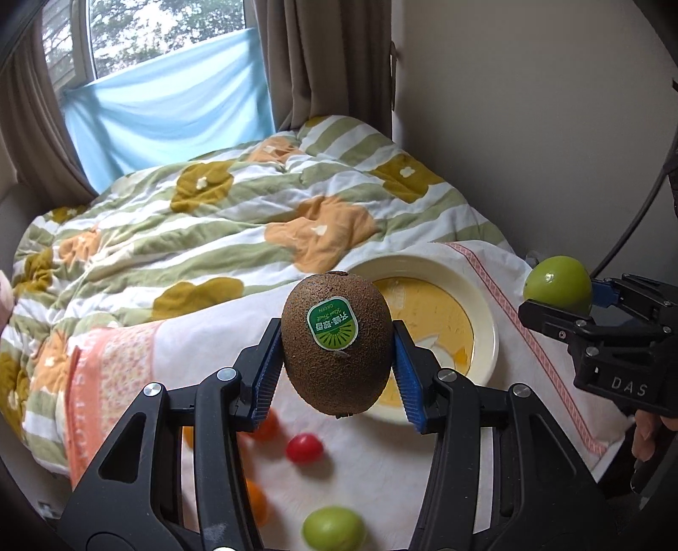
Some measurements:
Query: So how far away from us is the spot at pixel (168, 371) in this picture?
Result: 239 millimeters
Query: Range to the spot at pixel (197, 123)?
Result: 1063 millimeters
Query: From the camera, how far is the spot at pixel (500, 218)?
Result: 803 millimeters
